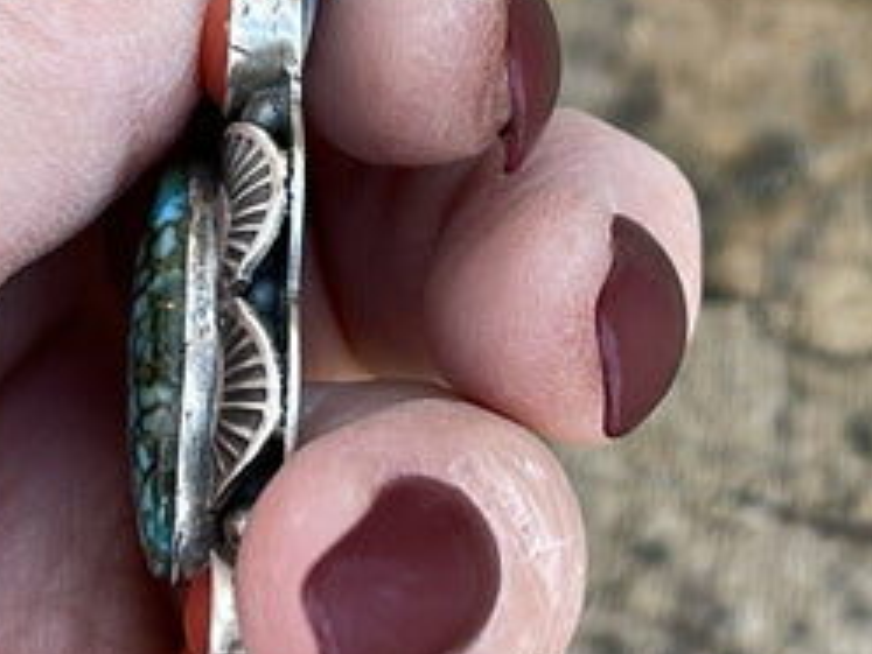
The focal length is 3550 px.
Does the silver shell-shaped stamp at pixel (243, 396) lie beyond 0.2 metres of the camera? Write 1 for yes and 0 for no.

0

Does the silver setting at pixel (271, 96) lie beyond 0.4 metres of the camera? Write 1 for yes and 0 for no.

0

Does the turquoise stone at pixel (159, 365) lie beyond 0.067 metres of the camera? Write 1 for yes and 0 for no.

1

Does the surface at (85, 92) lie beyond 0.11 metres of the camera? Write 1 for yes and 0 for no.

1

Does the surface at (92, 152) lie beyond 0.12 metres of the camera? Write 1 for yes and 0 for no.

1

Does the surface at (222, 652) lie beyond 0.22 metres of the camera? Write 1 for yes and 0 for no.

0

